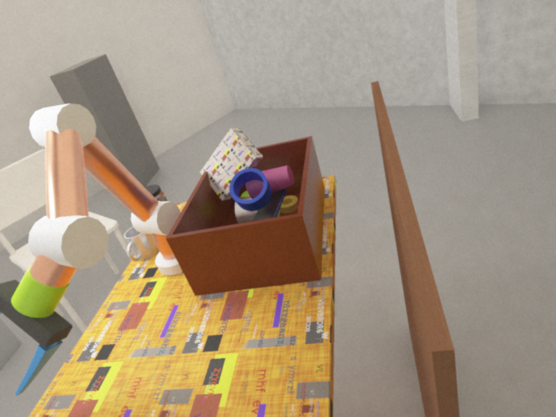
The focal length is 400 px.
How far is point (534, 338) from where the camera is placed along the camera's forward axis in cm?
141.3

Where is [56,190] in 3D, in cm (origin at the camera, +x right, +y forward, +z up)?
(-37.0, 67.6, 3.1)

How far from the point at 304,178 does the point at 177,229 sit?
0.30m

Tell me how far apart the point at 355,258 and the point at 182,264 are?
1.28 metres

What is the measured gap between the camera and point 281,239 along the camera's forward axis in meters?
0.83

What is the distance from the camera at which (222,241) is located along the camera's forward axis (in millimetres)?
847

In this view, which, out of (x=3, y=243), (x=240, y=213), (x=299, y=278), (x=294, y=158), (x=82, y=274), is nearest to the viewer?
(x=299, y=278)

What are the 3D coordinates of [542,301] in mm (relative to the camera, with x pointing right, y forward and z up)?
(999, 1529, -351)

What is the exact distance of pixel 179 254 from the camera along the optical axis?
2.889ft

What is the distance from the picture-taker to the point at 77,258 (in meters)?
0.62

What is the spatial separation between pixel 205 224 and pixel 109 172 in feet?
0.91

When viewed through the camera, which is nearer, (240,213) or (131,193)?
(131,193)

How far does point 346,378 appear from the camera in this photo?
1481 millimetres

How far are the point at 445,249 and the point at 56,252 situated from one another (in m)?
1.72

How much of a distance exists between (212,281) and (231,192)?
0.707 ft

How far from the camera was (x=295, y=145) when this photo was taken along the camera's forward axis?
3.715 ft

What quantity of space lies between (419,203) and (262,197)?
5.098 feet

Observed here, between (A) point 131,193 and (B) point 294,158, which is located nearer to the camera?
(A) point 131,193

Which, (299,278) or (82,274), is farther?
(82,274)

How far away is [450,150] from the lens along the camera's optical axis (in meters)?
2.67

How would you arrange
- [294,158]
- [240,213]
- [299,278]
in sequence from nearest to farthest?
[299,278]
[240,213]
[294,158]

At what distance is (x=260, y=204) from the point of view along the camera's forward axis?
38.40 inches

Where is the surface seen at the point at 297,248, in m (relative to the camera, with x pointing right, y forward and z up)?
(0.039, 0.835, -0.082)
